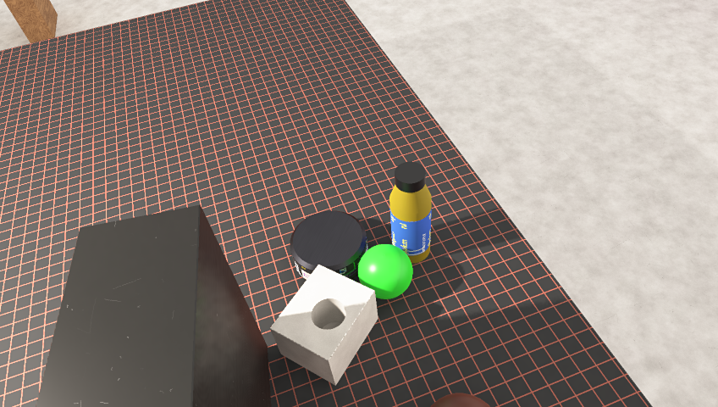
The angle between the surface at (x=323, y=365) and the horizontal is 90 deg.
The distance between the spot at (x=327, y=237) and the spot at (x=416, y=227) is 4.0 inches.
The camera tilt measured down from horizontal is 48 deg.
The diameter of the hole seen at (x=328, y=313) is 1.3 inches.
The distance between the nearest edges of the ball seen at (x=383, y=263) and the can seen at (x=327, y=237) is 0.2 inches.
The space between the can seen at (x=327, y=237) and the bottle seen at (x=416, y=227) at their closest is 1.1 inches.
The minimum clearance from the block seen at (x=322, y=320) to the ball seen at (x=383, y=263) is 0.4 inches.
